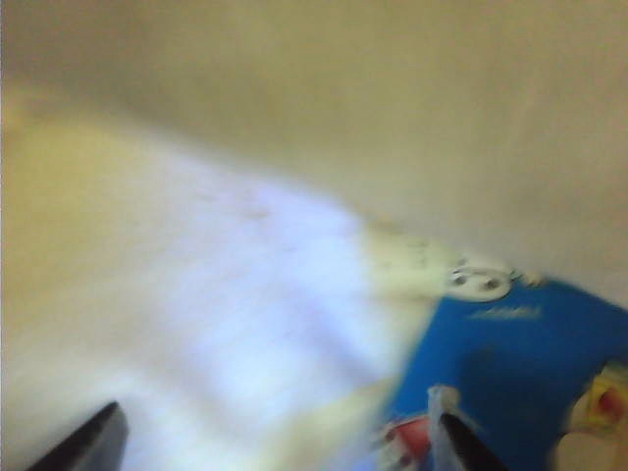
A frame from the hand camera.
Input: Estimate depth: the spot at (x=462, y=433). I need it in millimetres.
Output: 86 millimetres.
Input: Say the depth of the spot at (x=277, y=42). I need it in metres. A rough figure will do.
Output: 0.21 metres.
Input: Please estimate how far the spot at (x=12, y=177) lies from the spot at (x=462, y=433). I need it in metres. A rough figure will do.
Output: 0.30 metres.
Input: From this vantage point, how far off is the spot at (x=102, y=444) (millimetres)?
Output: 85 millimetres.
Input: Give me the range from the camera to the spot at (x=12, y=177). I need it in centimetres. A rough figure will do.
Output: 28 centimetres.
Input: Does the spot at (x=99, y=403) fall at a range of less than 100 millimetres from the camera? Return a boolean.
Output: False
